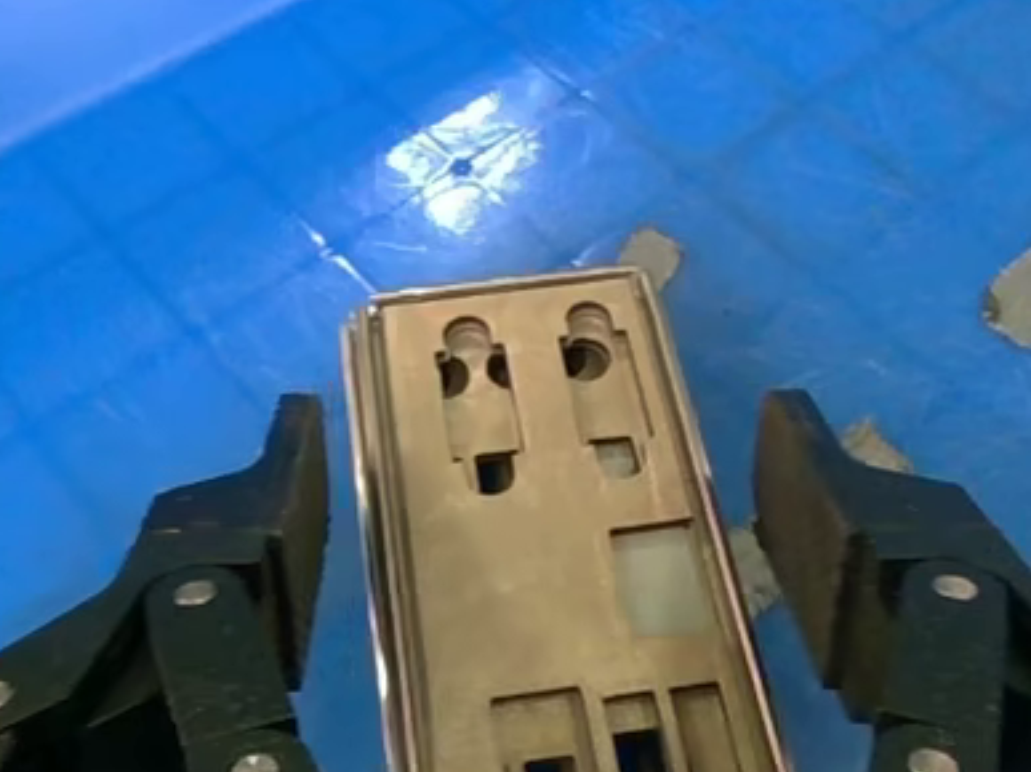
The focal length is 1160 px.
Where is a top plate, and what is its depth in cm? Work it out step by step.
Pixel: (528, 592)
Endpoints: (374, 634), (743, 606)
Apparent size = √((743 - 374)² + (634 - 606)²) = 370 px
Real size ≈ 5.0 cm
Distance from the camera = focal length · real size / apparent size = 1160 · 5.0 / 370 = 15.7 cm
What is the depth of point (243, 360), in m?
0.23
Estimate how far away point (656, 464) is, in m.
0.17
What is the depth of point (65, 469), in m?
0.21
